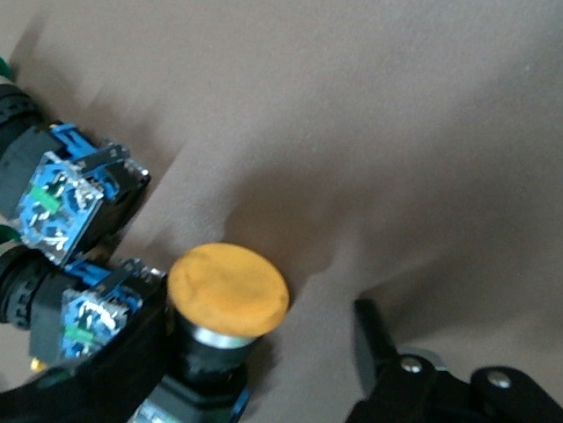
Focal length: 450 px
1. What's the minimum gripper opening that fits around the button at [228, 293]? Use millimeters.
37
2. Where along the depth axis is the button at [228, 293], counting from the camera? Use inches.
5.2
